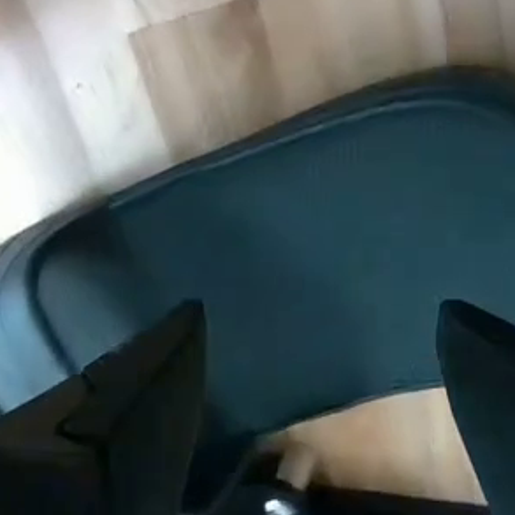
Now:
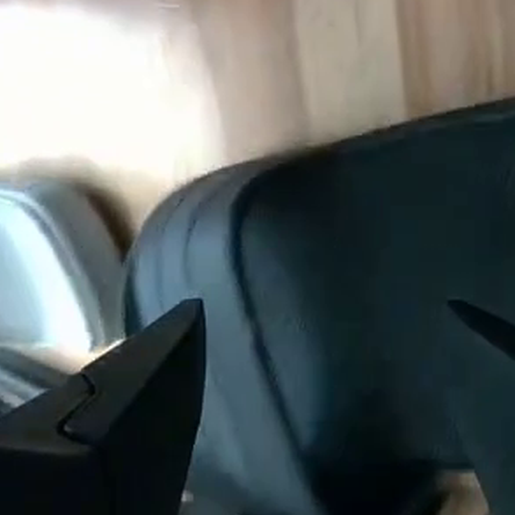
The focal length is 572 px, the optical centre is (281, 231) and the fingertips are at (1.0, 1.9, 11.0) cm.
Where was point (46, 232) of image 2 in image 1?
out of view
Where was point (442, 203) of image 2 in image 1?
[201, 232]
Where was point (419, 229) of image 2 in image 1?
[191, 255]
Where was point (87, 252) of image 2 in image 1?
out of view
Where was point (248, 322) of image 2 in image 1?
[60, 362]
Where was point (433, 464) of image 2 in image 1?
[253, 433]
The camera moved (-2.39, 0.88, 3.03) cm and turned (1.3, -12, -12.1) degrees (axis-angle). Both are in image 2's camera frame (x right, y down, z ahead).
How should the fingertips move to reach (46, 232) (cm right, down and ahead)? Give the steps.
In image 1: out of view, so can't triangulate
Depth: about 22.1 cm
Right of the camera = (x - centre x) * depth / focal length = (46 - 281) * 22.1 / 572 = -9.1 cm
Down from the camera = (y - centre y) * depth / focal length = (232 - 231) * 22.1 / 572 = 0.0 cm
From the fingertips = (right, down, depth) - fingertips = (-9.1, 0.0, 22.1) - (1.0, 1.9, 11.0) = (-10.1, -1.9, 11.1) cm
Between the fingers? no
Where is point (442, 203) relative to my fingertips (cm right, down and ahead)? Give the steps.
In image 1: (201, 232)
Lens distortion: small
With the camera's turn undone = (201, 232) rotated by (-1.3, 12, 12.1) degrees = (321, 241)
Shift in x = 321 - 442 = -121 px
Pixels from centre = 321 - 281 = 40 px
Depth = (focal length * move right - pixels from centre * move ahead) / shift = (572 * (-2.39) - 40 * 3.03) / (-121) = (-1367.08 - 121.2) / (-121) = -1488.28 / (-121) = 12.3 cm
Right of the camera = (x - centre x) * depth / focal length = (442 - 281) * 12.3 / 572 = 3.5 cm
Down from the camera = (y - centre y) * depth / focal length = (203 - 231) * 12.3 / 572 = -0.6 cm
From the fingertips = (right, down, depth) - fingertips = (3.5, -0.6, 12.3) - (1.0, 1.9, 11.0) = (2.5, -2.5, 1.3) cm
Between the fingers? no
